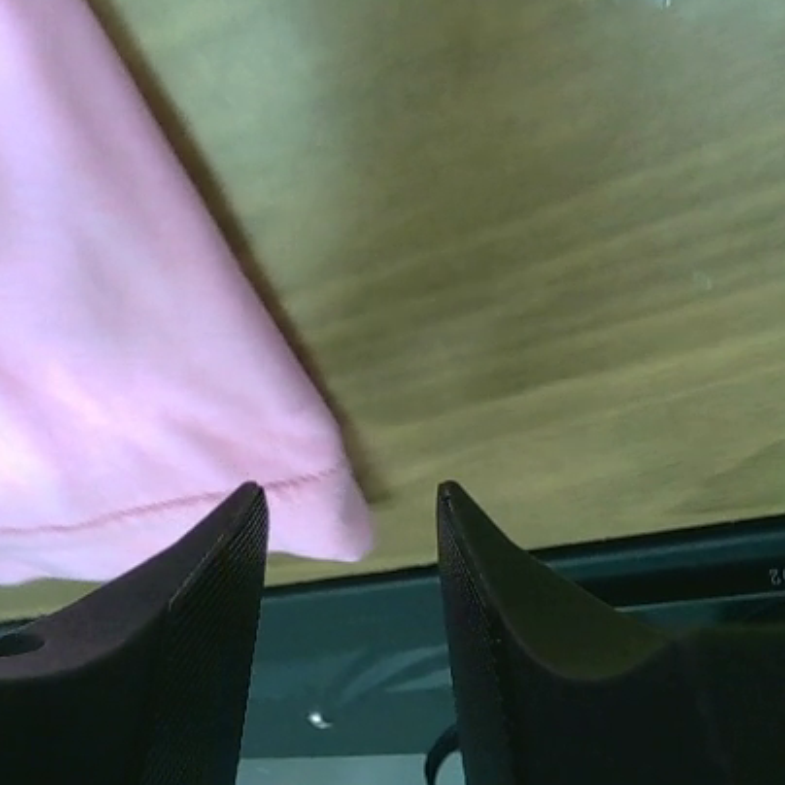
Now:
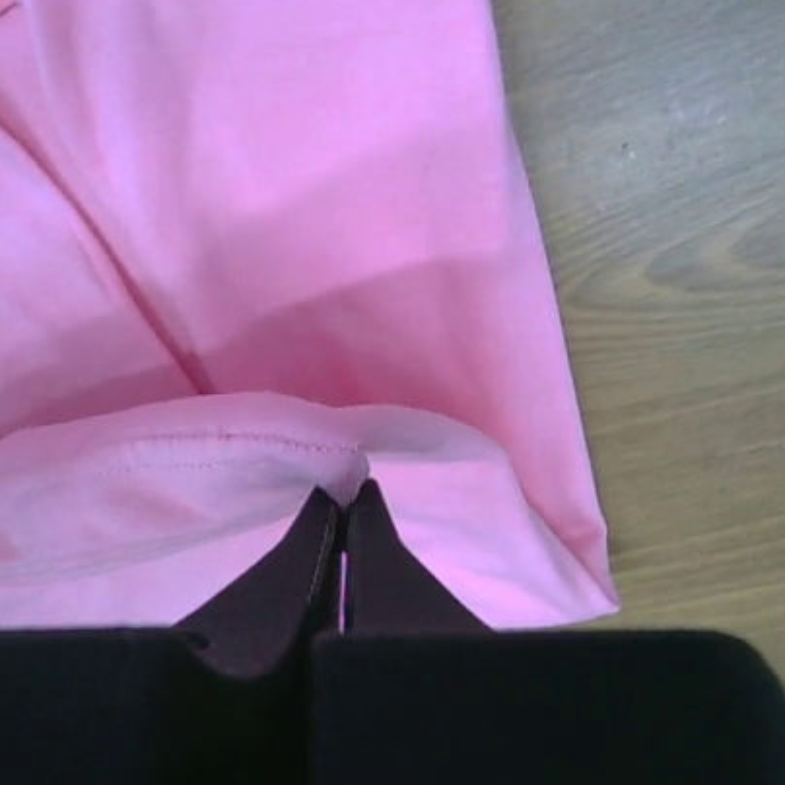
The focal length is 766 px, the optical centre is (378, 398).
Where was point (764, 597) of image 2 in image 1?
[640, 342]
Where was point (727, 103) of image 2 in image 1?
out of view
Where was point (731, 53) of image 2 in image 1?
out of view
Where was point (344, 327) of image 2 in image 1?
out of view
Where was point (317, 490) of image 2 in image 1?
moved
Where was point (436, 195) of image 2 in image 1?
out of view
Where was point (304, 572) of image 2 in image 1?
on the gripper
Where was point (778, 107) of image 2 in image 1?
out of view
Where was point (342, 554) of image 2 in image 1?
on the gripper
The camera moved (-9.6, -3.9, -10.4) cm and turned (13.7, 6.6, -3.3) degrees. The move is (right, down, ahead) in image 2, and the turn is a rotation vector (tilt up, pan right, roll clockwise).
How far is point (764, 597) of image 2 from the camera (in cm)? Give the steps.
Match in image 1: (640, 342)
Lens distortion: small
With the camera's turn undone = (640, 342) rotated by (-13.7, -6.6, 3.3) degrees = (545, 538)
Parallax in x = 545 - 764 = -219 px
Pixels from centre = 545 - 378 = 167 px
Depth = (focal length · move right - pixels from centre · move ahead) / parallax = (766 · (-9.6) - 167 · (-10.4)) / (-219) = (-7353.6 - (-1736.8)) / (-219) = -5616.8 / (-219) = 25.6 cm
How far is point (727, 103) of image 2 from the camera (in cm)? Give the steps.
Match in image 1: out of view, so can't triangulate
Estimated depth ≈ 17.3 cm
